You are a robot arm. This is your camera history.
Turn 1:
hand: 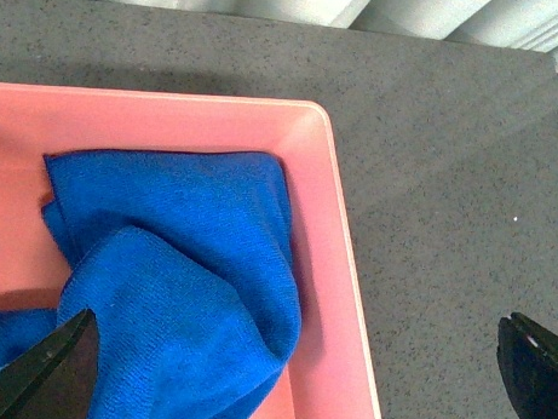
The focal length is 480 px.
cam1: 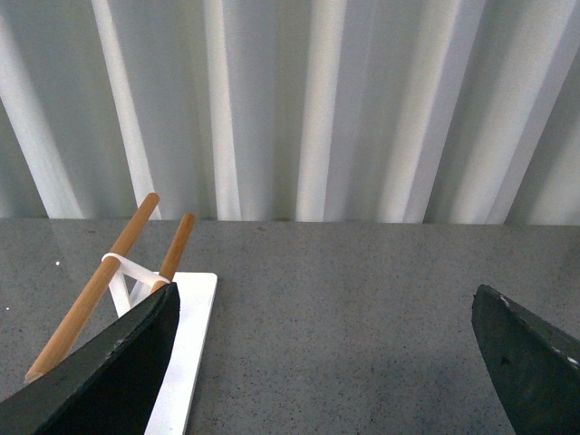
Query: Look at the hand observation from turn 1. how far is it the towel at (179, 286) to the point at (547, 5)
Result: The estimated distance from the point at (547, 5) to the towel at (179, 286) is 20.3 inches.
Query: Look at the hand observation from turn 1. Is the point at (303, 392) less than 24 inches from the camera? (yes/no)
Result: yes
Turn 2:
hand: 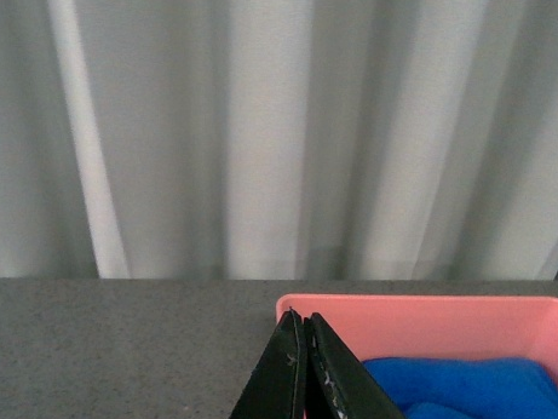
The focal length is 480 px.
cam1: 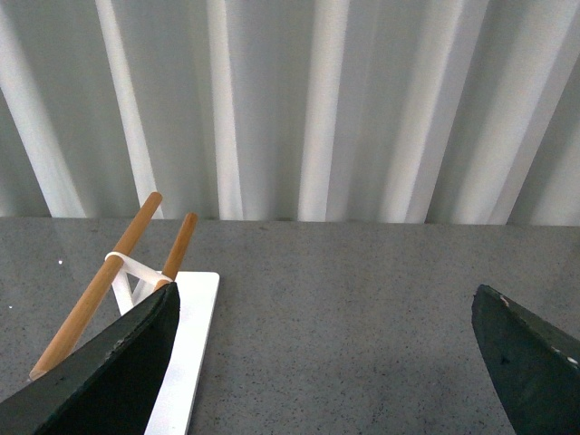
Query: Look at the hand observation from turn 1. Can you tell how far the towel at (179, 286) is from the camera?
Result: The range from the camera to the towel at (179, 286) is 11.1 inches.
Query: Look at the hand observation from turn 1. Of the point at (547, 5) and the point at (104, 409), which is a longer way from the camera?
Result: Between the point at (547, 5) and the point at (104, 409), the more distant from the lens is the point at (547, 5).
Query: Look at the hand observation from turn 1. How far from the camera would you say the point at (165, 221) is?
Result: From where the picture was taken, the point at (165, 221) is about 12.3 inches away.
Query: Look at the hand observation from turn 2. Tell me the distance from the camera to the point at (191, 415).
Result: The distance between the camera and the point at (191, 415) comes out to 16.3 inches.
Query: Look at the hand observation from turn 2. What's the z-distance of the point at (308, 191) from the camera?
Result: The distance between the lens and the point at (308, 191) is 21.2 inches.
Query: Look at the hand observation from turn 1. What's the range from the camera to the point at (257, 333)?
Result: The photo places the point at (257, 333) at a depth of 11.7 inches.
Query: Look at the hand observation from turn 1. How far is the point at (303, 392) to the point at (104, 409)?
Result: Measured in 3D, the distance from the point at (303, 392) to the point at (104, 409) is 6.0 inches.
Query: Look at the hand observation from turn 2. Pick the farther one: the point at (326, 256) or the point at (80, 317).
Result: From the camera's viewpoint, the farther of the point at (326, 256) and the point at (80, 317) is the point at (326, 256).
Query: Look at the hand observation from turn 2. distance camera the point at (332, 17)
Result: The camera sees the point at (332, 17) at a depth of 17.9 inches.
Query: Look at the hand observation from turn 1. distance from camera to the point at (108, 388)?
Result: The z-distance from the camera to the point at (108, 388) is 10.0 inches.
